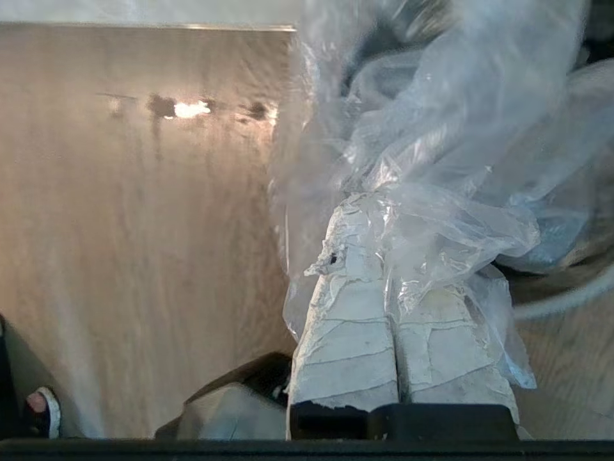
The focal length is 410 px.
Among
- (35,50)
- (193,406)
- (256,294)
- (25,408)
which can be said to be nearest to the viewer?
(193,406)

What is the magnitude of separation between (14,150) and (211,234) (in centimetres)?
73.5

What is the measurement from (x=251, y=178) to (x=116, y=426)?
36.81 inches

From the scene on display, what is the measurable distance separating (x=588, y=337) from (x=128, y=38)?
914 mm

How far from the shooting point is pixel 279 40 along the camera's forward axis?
0.629 metres

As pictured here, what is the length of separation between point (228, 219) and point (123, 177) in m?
0.306

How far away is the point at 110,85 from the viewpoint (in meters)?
0.873

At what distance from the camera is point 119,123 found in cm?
88.6

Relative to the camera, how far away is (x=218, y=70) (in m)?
0.707

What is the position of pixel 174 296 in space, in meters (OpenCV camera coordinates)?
(-0.289, 0.144, 0.925)

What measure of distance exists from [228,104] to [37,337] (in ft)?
3.639

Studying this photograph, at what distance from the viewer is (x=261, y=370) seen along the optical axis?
1.648ft

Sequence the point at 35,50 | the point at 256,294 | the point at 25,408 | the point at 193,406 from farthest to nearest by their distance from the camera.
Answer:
the point at 25,408 → the point at 35,50 → the point at 256,294 → the point at 193,406

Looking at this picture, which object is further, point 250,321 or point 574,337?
point 250,321

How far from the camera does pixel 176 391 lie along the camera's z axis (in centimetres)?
101.1

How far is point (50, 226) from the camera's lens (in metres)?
1.156

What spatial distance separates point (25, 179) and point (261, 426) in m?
1.075

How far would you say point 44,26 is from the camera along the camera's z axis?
95.4 centimetres

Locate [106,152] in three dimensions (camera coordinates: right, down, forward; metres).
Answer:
(-0.437, -0.170, 0.936)

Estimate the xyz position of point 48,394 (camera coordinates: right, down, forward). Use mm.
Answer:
(-844, 540, 1413)

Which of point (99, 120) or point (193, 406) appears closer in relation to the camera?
point (193, 406)

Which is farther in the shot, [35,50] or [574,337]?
[35,50]

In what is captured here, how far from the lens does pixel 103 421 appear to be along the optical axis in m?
1.256
